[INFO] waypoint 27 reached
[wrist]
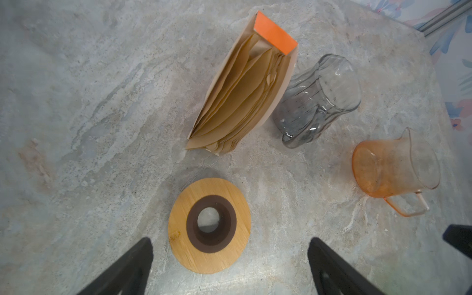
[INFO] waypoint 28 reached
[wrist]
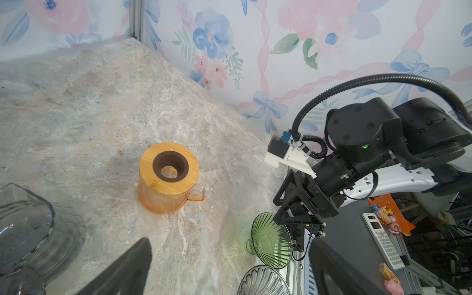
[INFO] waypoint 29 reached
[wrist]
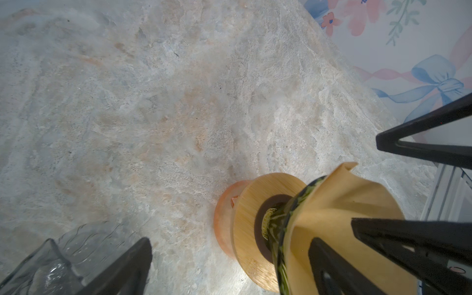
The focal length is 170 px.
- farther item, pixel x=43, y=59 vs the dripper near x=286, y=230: pixel x=43, y=59
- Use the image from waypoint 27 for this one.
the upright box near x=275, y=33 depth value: 6.7 inches
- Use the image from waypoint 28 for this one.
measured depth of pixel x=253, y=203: 17.7 inches
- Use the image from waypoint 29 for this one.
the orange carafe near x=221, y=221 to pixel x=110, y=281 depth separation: 6.1 inches
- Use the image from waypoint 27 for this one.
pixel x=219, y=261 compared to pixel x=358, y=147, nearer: pixel x=219, y=261
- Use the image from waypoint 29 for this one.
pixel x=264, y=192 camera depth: 6.4 inches
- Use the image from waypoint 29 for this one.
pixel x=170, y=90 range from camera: 10.1 inches
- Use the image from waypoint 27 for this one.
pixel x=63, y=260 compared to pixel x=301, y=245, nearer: pixel x=63, y=260
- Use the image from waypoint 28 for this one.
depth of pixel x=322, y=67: 20.3 inches
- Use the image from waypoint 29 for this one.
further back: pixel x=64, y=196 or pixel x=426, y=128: pixel x=64, y=196
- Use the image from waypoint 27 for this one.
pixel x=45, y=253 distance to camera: 6.5 inches
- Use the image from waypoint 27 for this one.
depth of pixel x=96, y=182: 7.5 inches
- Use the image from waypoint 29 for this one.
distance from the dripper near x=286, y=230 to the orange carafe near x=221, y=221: 5.6 inches
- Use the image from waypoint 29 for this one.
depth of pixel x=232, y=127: 10.8 inches
